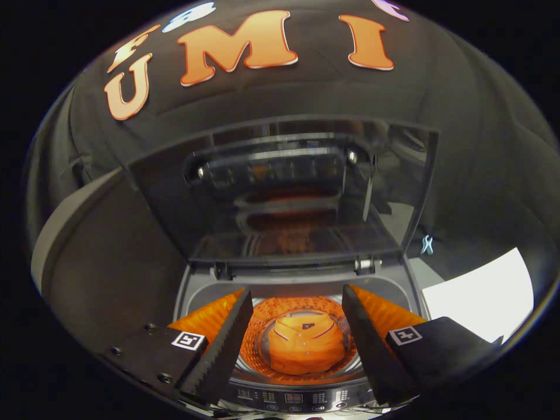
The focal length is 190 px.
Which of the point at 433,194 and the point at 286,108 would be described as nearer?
the point at 286,108

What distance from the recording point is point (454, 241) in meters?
0.811

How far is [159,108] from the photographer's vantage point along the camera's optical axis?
18.43 inches

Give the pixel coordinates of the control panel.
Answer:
[296,398]

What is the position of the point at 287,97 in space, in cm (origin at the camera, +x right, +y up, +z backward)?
(1.6, 40.8, -48.8)

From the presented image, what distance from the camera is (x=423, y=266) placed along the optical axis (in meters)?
0.928

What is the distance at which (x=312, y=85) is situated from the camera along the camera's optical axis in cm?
45.5

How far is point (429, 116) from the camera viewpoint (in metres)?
0.464

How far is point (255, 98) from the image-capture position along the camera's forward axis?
48.9 cm

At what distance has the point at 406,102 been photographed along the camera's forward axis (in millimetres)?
449

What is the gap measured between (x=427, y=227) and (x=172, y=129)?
141.7cm

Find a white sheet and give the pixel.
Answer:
[480, 297]

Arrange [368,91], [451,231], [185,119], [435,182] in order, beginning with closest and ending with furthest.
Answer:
[368,91]
[185,119]
[435,182]
[451,231]

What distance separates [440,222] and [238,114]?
1.259 meters

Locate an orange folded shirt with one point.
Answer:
(305, 347)

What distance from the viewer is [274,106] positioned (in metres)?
0.511

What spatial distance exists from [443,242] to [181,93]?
5.601ft

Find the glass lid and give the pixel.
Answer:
(290, 192)

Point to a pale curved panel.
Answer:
[63, 221]

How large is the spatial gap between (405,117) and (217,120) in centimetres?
67.5

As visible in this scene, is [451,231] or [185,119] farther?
[451,231]

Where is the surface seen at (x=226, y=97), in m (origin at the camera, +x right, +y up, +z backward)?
(-0.181, 0.415, -0.480)
